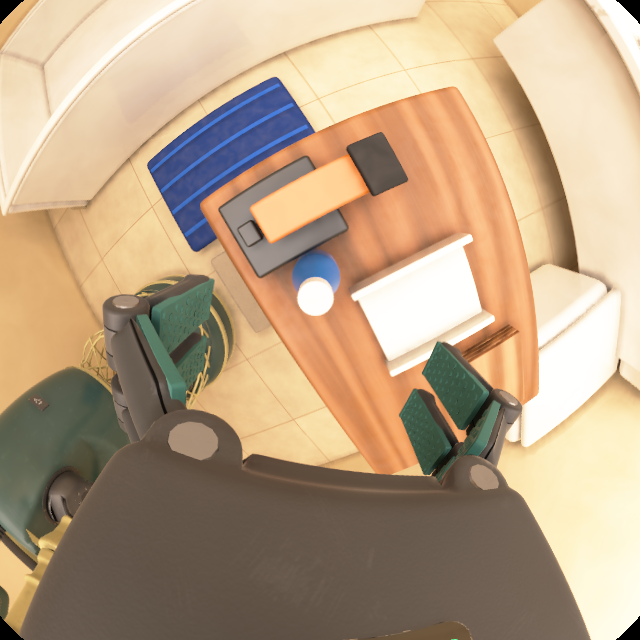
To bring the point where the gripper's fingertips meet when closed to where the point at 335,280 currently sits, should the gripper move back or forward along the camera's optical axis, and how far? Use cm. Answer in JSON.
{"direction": "forward", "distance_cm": 12.6}

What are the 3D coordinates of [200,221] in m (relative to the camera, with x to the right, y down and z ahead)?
(-0.492, -0.406, 0.954)

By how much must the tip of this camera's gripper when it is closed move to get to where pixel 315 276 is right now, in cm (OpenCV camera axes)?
(-0.3, -5.4, 8.5)

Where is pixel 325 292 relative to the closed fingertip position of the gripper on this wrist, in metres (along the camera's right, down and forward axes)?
(0.005, -0.039, 0.071)

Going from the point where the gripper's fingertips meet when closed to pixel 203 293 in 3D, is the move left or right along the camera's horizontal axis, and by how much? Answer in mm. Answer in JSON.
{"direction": "left", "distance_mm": 48}

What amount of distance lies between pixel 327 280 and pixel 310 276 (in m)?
0.016

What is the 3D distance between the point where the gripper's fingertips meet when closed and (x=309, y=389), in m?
1.263

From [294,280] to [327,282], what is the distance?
60 millimetres

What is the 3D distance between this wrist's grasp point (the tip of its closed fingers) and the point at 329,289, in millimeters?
82

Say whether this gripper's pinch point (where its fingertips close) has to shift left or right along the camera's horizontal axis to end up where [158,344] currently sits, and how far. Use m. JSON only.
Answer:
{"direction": "left", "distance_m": 0.038}

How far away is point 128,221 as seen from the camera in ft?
3.301

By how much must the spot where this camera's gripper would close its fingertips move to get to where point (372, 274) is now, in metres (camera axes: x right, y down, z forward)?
(0.067, -0.076, 0.197)

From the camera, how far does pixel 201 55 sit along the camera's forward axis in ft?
1.754

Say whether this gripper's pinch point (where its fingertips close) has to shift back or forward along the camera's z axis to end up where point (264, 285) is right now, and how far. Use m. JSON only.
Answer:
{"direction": "forward", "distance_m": 0.201}

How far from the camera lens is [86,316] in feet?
3.637

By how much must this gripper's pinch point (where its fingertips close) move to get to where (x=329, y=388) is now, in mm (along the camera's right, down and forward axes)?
(15, 85, 258)

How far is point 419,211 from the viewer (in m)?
0.295

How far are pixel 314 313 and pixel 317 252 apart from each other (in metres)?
0.097

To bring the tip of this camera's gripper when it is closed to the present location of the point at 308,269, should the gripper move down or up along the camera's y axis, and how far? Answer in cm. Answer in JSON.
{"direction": "up", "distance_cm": 6.5}

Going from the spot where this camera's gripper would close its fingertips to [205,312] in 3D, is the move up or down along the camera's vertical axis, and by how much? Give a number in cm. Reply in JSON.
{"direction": "up", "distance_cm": 2.2}
